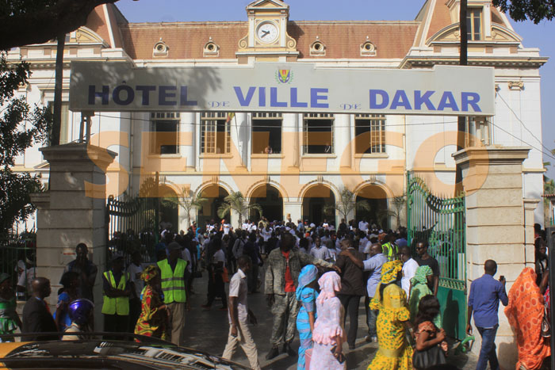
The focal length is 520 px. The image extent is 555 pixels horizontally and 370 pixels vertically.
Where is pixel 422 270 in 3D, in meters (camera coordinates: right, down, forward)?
(2.04, 1.20, 7.25)

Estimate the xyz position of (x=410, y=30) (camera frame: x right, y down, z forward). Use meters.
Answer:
(8.32, -9.69, 32.47)

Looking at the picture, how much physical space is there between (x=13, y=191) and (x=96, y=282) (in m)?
4.05

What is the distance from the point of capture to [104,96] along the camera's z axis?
27.6 feet

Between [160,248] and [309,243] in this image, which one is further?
[309,243]

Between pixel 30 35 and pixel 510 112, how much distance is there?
27.2m

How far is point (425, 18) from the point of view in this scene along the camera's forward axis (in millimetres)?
30297

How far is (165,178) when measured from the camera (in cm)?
2927

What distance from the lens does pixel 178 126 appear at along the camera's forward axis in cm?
2962

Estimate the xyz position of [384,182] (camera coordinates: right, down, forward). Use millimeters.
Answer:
(6022, -134, 29266)

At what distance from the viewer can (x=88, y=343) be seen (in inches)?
137

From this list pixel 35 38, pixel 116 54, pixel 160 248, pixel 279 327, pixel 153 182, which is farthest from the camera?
pixel 116 54

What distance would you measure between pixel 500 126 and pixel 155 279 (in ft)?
85.5

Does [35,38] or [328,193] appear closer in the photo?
[35,38]

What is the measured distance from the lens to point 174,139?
2977 centimetres

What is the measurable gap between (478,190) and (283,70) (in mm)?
3543

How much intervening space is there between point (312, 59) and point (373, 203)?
30.2 ft

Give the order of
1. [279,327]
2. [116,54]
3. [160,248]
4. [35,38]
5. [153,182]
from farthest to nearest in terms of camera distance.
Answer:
[116,54] > [153,182] > [160,248] > [279,327] > [35,38]

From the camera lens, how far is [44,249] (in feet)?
25.0

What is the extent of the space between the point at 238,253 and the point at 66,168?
711 cm

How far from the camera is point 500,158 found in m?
7.62

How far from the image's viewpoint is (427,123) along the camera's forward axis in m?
27.3

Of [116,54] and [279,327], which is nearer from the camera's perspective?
[279,327]
